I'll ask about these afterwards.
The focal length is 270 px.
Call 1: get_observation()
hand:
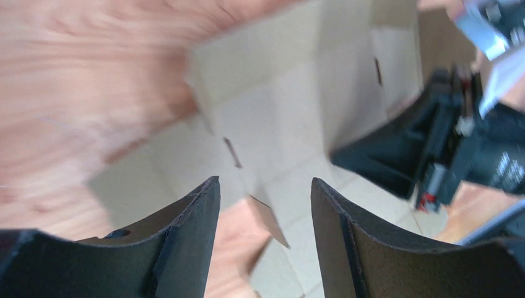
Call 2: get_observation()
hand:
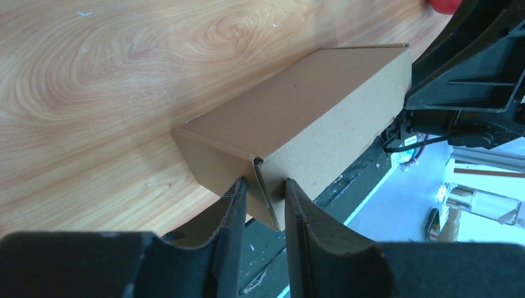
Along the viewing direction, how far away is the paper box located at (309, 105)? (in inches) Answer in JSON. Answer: {"result_in": 6.8}
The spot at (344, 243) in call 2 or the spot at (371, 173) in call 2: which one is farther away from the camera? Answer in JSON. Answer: {"result": "spot at (371, 173) in call 2"}
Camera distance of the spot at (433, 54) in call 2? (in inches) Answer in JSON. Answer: {"result_in": 9.4}
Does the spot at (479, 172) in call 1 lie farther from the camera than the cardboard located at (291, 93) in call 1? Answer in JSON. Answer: {"result": false}
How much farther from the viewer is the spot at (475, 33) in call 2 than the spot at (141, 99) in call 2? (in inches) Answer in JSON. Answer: {"result_in": 2.3}
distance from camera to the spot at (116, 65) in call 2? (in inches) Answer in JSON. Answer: {"result_in": 6.3}
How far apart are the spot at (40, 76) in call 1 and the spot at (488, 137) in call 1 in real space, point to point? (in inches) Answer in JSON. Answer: {"result_in": 11.9}
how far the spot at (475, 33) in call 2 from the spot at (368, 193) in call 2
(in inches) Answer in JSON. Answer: {"result_in": 10.1}
